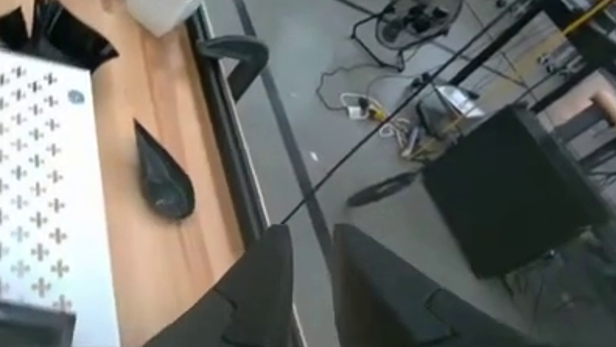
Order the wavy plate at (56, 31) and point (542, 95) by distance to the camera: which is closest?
The wavy plate at (56, 31)
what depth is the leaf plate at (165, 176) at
~441 mm
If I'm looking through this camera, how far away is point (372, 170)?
~2417 mm
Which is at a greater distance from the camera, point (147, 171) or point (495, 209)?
Point (495, 209)
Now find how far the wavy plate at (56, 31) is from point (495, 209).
~2210 mm
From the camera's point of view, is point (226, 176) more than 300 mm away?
Yes
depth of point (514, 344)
~61 mm
